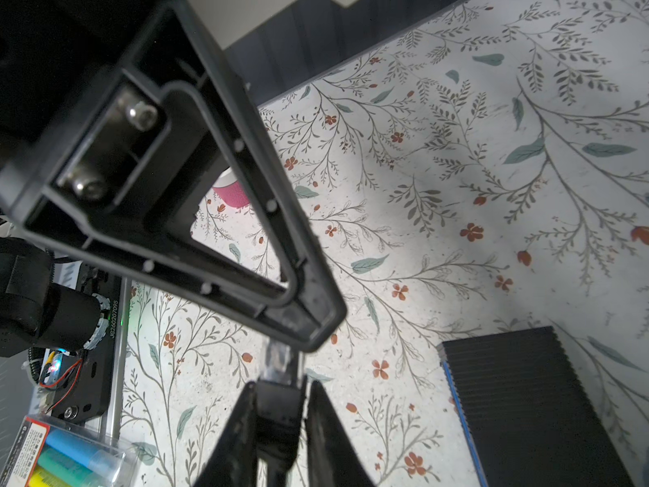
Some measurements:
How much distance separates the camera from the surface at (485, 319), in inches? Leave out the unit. 9.2
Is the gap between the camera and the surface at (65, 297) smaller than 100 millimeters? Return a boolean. False
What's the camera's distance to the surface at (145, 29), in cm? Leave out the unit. 5.4
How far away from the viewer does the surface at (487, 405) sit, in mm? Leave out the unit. 190
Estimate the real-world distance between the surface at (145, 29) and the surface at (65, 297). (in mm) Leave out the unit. 330
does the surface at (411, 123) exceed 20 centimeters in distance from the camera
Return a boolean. True
